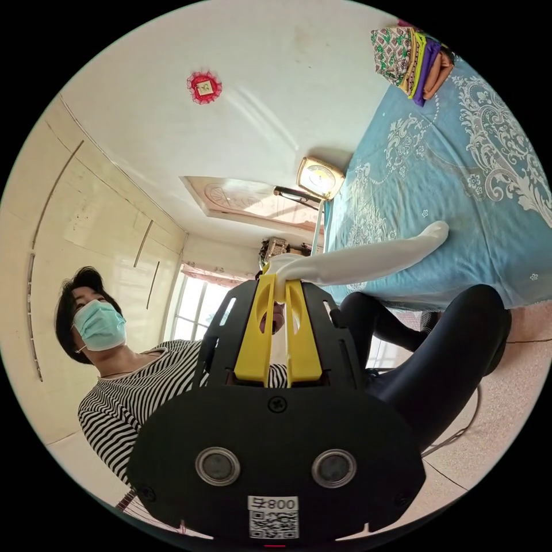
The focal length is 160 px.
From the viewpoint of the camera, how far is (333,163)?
96.1 centimetres

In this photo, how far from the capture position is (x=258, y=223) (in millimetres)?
2306

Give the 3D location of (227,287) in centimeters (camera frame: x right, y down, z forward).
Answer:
(-99.4, 12.6, 311.8)

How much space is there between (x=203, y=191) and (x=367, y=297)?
2150 millimetres

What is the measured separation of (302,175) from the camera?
43.96 inches

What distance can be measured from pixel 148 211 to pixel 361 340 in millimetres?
3066

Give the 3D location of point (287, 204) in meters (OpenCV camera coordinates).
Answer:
(0.114, -0.900, 1.766)

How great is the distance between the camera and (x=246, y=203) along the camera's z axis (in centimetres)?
191.2

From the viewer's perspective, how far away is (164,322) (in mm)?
3076

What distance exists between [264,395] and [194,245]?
12.328 feet

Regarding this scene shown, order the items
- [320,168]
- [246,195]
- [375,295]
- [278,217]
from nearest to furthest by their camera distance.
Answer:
[375,295], [320,168], [246,195], [278,217]

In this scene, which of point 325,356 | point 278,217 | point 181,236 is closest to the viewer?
point 325,356

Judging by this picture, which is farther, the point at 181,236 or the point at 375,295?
the point at 181,236

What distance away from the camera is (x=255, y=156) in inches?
41.71

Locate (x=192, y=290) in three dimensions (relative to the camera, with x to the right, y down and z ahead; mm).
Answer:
(-1978, 213, 3411)

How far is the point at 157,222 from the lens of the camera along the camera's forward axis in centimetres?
222.0

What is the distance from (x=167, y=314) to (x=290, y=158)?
3751 millimetres

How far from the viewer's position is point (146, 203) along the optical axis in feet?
6.041

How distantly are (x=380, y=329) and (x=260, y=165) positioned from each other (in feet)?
4.721

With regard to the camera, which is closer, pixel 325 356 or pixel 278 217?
pixel 325 356

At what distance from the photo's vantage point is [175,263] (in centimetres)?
308.2

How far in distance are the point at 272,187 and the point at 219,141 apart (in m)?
0.726

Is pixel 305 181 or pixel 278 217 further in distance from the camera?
pixel 278 217
